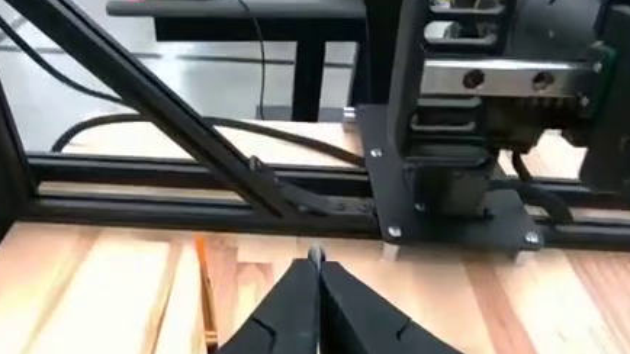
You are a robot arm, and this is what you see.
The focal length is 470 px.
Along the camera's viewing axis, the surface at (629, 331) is 13.4 inches out.
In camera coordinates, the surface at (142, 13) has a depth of 24.4 inches.
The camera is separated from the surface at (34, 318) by 11.8 inches.
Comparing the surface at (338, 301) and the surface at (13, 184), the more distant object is the surface at (13, 184).
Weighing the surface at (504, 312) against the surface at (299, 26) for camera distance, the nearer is the surface at (504, 312).
